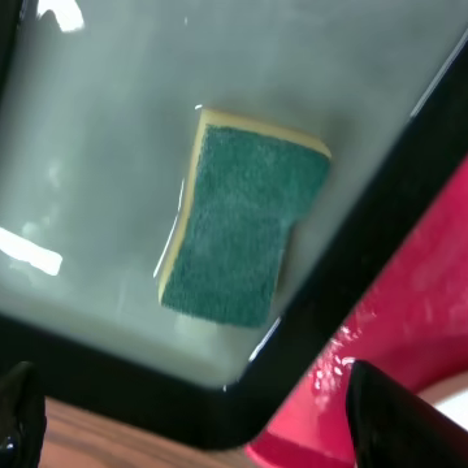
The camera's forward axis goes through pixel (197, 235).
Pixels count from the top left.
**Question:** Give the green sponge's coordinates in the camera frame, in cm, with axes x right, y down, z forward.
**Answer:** (2.0, -0.5, 17.9)

